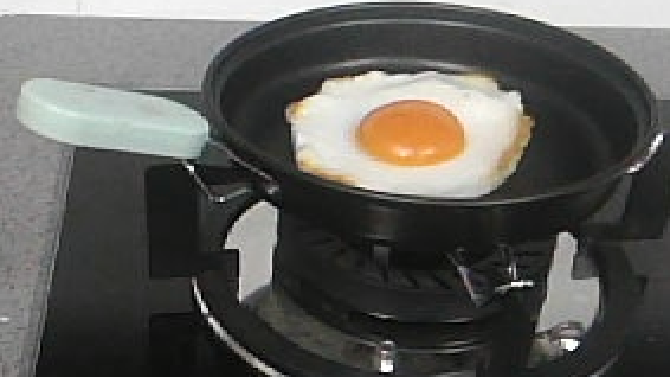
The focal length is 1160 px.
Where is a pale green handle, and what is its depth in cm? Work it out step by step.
Position in the image: (58, 110)
Endpoints: (17, 105), (209, 133)
Size in the image = sqrt((209 - 17)**2 + (133 - 105)**2) = 194 px
True size ~ 6.3 cm
Depth = focal length * true size / size in the image = 1160 * 6.3 / 194 = 37.7 cm
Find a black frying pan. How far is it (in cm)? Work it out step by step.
Position in the image: (595, 136)
Endpoints: (20, 103), (658, 140)
Size in the image = sqrt((658 - 20)**2 + (140 - 103)**2) = 639 px
True size ~ 21.8 cm
Depth = focal length * true size / size in the image = 1160 * 21.8 / 639 = 39.6 cm
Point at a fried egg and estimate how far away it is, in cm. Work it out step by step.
Position in the image: (394, 133)
Endpoints: (292, 135), (529, 135)
Size in the image = 529 - 292 = 237 px
True size ~ 8.8 cm
Depth = focal length * true size / size in the image = 1160 * 8.8 / 237 = 43.1 cm
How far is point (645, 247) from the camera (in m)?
0.51
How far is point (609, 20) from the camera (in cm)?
70.7
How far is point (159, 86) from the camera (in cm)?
62.8
